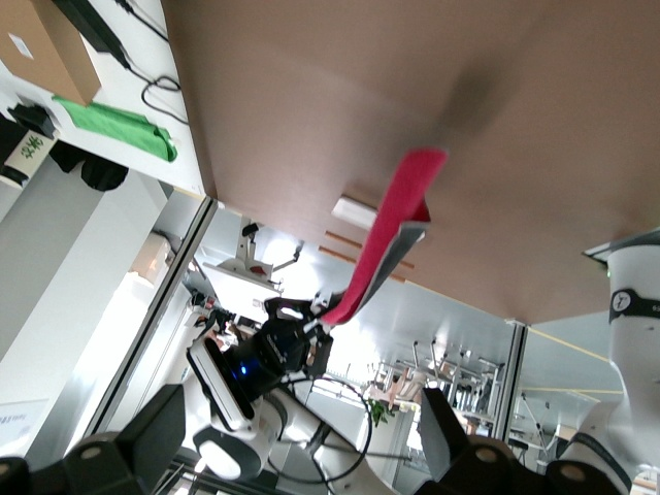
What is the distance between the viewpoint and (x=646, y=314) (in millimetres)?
724

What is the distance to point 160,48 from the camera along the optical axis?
755 mm

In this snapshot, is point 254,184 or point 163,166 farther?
point 163,166

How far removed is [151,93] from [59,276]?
2036 mm

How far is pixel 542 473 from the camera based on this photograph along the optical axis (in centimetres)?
10.3

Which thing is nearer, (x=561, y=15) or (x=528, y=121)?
(x=561, y=15)

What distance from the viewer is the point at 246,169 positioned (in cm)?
108.1

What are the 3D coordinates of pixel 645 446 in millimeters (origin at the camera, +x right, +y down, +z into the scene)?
(501, 316, 635)

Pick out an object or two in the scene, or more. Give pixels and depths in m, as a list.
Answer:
- cardboard box (41,52): 0.798 m

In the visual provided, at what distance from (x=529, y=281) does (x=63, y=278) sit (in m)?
2.619

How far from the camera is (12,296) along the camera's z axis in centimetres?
224.9

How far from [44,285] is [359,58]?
2490 mm

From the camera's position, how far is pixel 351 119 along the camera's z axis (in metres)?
0.745

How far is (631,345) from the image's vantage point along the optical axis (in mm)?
717

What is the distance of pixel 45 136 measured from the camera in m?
1.235

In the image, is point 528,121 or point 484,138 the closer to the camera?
point 528,121

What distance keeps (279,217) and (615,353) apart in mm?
951

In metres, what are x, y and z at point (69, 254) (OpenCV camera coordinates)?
(-1.613, 0.031, 2.427)
